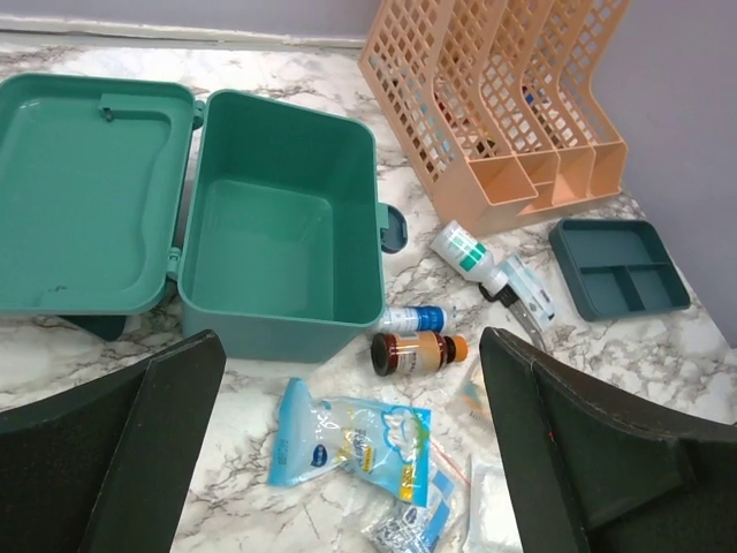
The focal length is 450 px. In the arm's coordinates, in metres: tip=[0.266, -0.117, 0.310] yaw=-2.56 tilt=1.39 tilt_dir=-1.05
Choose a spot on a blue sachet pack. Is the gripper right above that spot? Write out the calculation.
Blue sachet pack: pixel (377, 440)
Going straight down, the gripper lands at: (241, 458)
Gap right in the picture ≈ 0.117 m
Gap up in the picture ≈ 0.019 m
Picture right, in the arm's axes = (cos(yaw), sin(yaw)) = (cos(-2.56), sin(-2.56)) = (-0.836, -0.549)
Picture up, in the arm's axes = (-sin(yaw), cos(yaw)) = (0.549, -0.836)
Move = gap right × picture right + gap up × picture up = 0.117 × (-0.836, -0.549) + 0.019 × (0.549, -0.836) = (-0.087, -0.080) m
New position = tip + move = (0.266, -0.117) + (-0.087, -0.080) = (0.179, -0.197) m
Distance to move = √((-0.087)² + (-0.080)²) = 0.118 m
Lined up (within 0.02 m)? 0.118 ≥ 0.02, so no
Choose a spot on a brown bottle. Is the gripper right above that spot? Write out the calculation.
Brown bottle: pixel (412, 351)
Going straight down, the gripper lands at: (241, 458)
Gap right in the picture ≈ 0.147 m
Gap up in the picture ≈ 0.101 m
Picture right, in the arm's axes = (cos(yaw), sin(yaw)) = (cos(-2.56), sin(-2.56)) = (-0.836, -0.549)
Picture up, in the arm's axes = (-sin(yaw), cos(yaw)) = (0.549, -0.836)
Move = gap right × picture right + gap up × picture up = 0.147 × (-0.836, -0.549) + 0.101 × (0.549, -0.836) = (-0.067, -0.165) m
New position = tip + move = (0.266, -0.117) + (-0.067, -0.165) = (0.199, -0.282) m
Distance to move = √((-0.067)² + (-0.165)²) = 0.178 m
Lined up (within 0.02 m)? 0.178 ≥ 0.02, so no
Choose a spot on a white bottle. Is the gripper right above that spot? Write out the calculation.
White bottle: pixel (454, 244)
Going straight down, the gripper lands at: (241, 458)
Gap right in the picture ≈ 0.209 m
Gap up in the picture ≈ 0.242 m
Picture right, in the arm's axes = (cos(yaw), sin(yaw)) = (cos(-2.56), sin(-2.56)) = (-0.836, -0.549)
Picture up, in the arm's axes = (-sin(yaw), cos(yaw)) = (0.549, -0.836)
Move = gap right × picture right + gap up × picture up = 0.209 × (-0.836, -0.549) + 0.242 × (0.549, -0.836) = (-0.042, -0.317) m
New position = tip + move = (0.266, -0.117) + (-0.042, -0.317) = (0.224, -0.434) m
Distance to move = √((-0.042)² + (-0.317)²) = 0.320 m
Lined up (within 0.02 m)? 0.320 ≥ 0.02, so no
